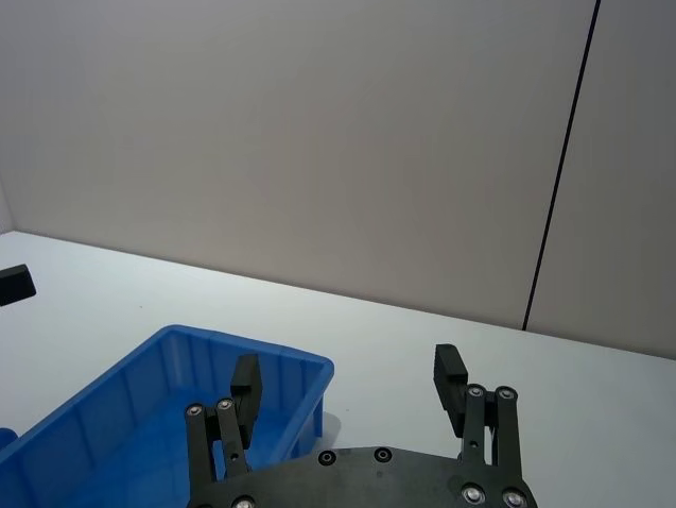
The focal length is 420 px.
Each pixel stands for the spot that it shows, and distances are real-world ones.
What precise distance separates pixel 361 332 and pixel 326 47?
14.24 inches

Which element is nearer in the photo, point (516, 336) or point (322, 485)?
point (322, 485)

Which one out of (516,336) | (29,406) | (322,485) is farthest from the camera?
(516,336)

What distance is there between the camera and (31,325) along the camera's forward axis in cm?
52.9

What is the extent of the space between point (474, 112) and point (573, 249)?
20.3cm

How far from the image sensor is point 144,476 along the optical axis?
0.335m

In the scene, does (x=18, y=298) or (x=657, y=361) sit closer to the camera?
(x=18, y=298)

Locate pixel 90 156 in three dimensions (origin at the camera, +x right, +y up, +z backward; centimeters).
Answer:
(-42.1, 16.6, -70.3)

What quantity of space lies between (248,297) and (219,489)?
53.1cm

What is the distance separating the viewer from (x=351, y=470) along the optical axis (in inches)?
3.97

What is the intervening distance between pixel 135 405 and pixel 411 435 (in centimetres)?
25.4

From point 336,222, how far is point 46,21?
54.5 centimetres

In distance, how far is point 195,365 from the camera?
0.416 meters

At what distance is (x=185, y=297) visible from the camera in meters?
0.612

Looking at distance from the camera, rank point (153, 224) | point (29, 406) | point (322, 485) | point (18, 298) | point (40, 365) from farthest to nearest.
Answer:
point (153, 224)
point (40, 365)
point (29, 406)
point (18, 298)
point (322, 485)

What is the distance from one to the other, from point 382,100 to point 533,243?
0.847 feet

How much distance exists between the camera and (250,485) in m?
0.098

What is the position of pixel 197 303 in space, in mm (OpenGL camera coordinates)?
(-201, -71, -597)

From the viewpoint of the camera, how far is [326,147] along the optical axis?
22.18 inches

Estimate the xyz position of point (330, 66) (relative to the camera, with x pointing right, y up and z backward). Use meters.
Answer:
(-0.009, 0.235, -0.523)

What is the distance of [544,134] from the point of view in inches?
18.48

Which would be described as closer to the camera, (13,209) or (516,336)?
(516,336)

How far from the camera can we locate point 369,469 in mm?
101
